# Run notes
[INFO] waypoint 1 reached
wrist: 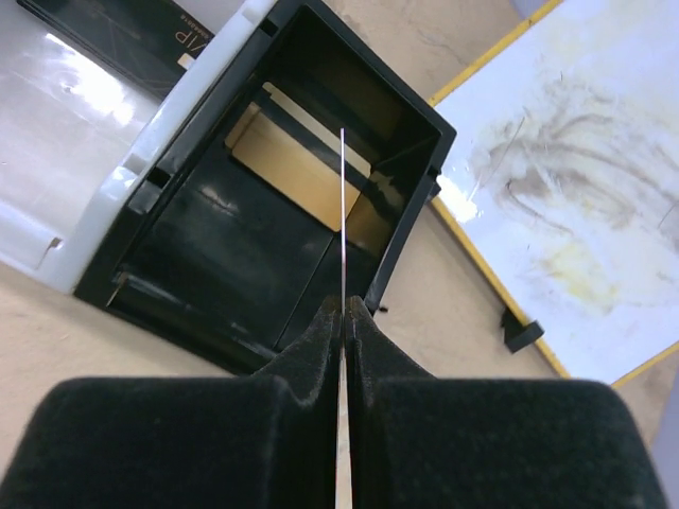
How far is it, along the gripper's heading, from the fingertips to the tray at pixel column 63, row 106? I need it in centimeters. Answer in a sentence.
Counting only the direction the gripper points, the tray at pixel column 63, row 106 is ahead of the jaw tips by 11.8 cm.
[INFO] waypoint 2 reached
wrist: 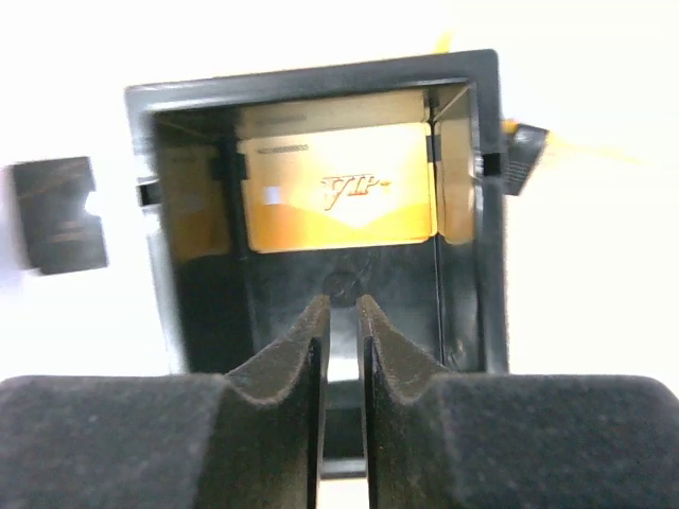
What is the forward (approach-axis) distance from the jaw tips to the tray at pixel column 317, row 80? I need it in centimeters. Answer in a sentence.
Along where the gripper points, the separation between its tips and the tray at pixel column 317, row 80 is 4.8 cm.
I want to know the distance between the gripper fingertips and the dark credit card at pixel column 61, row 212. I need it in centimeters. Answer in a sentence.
The distance separating the dark credit card at pixel column 61, row 212 from the fingertips is 16.9 cm.
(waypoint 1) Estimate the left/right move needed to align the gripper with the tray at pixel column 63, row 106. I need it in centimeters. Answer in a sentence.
For the fingers to line up with the tray at pixel column 63, row 106, the hand should shift 14.8 cm left.
